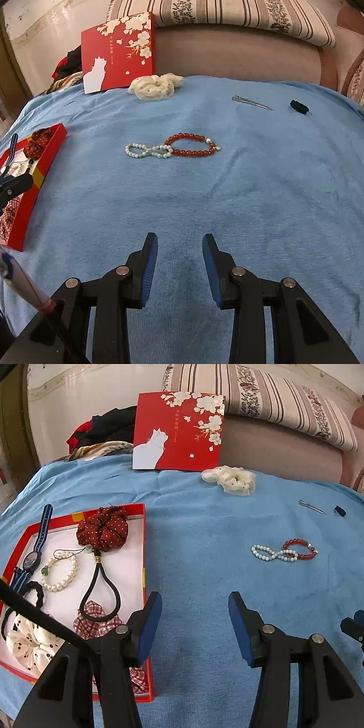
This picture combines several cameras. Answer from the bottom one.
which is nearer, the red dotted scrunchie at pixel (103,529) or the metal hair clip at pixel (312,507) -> the red dotted scrunchie
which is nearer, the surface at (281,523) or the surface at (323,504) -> the surface at (281,523)
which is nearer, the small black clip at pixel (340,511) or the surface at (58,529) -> the surface at (58,529)
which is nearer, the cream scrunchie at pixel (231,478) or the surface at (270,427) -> the cream scrunchie at pixel (231,478)
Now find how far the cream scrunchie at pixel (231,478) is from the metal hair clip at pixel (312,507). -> 22.5 cm
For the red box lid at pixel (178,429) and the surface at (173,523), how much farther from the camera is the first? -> 9.6 cm
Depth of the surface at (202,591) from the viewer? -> 19.8 cm
